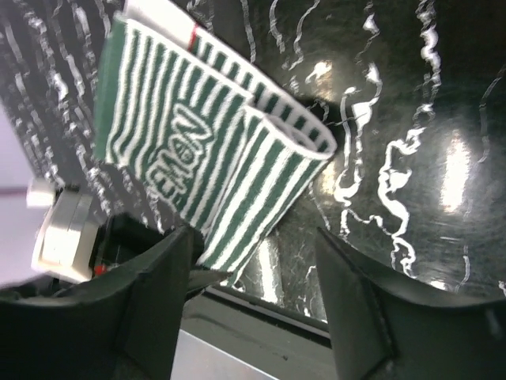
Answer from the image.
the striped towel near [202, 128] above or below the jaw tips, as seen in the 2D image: above
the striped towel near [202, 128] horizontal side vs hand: left
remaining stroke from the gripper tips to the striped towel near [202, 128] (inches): 6.9
